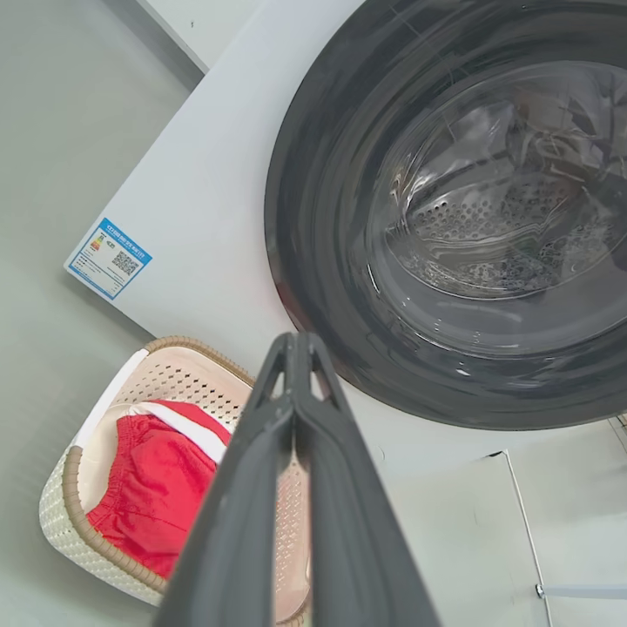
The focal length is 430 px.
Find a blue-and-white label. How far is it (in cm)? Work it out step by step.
Position in the image: (110, 259)
Opposite edges: (86, 241), (131, 280)
Apparent size = sqrt((131 - 86)^2 + (280 - 241)^2) = 60 px
Physical size: about 6.9 cm
Distance from the camera = focal length * physical size / apparent size = 430 * 6.9 / 60 = 49.5 cm
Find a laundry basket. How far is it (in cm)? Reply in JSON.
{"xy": [175, 371], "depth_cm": 48.1}
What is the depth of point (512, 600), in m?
1.00
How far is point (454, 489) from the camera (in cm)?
106.9
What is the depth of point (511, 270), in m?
0.46
